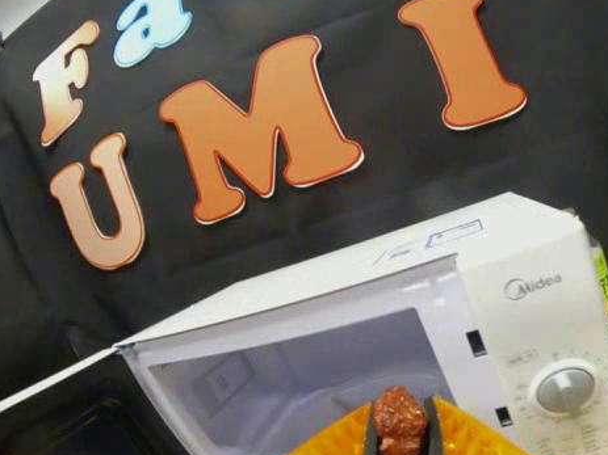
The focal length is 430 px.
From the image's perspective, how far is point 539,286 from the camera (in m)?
0.205

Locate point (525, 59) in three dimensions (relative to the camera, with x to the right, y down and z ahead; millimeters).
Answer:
(361, -328, 578)

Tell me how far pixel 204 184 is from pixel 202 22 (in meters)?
0.377

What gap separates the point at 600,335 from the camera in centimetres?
19.5

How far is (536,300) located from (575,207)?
1.640ft

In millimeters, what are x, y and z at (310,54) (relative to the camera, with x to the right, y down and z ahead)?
(-1, -349, 688)

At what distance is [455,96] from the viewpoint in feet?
2.051

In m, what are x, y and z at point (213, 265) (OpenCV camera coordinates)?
(-0.177, 0.082, 0.790)

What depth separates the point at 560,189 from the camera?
1.933 ft

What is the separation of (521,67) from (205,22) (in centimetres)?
61.9

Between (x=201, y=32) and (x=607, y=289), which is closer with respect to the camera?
(x=607, y=289)

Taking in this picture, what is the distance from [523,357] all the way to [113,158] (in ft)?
2.779

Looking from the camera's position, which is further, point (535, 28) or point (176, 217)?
point (176, 217)

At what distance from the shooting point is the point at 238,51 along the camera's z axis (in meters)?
0.728

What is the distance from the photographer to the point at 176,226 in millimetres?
803

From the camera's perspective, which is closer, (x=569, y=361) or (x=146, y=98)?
(x=569, y=361)

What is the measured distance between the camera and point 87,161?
0.849 m

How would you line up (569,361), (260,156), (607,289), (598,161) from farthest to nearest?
(260,156) > (598,161) > (607,289) > (569,361)

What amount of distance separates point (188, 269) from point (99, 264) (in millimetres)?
243

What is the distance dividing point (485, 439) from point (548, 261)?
0.463ft

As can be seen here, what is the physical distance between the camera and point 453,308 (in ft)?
0.782

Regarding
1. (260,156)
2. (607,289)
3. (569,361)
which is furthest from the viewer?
(260,156)

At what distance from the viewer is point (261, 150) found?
732 millimetres
